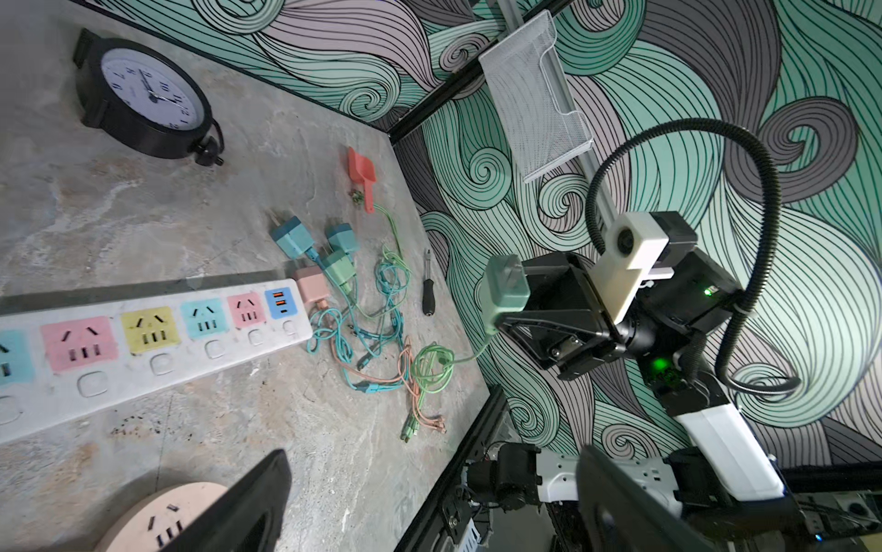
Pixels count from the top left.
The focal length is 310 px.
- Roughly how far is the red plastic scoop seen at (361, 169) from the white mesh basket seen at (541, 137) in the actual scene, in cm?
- 38.4 centimeters
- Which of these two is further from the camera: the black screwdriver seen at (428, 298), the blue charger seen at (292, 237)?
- the black screwdriver
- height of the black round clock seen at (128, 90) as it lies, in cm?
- 4.0 centimeters
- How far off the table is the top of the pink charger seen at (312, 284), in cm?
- 2.7 centimeters
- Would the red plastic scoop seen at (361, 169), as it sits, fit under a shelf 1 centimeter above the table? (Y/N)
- N
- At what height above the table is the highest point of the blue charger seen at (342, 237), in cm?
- 2.5 centimeters
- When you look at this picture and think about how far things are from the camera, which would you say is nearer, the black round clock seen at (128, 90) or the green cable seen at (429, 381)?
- the black round clock
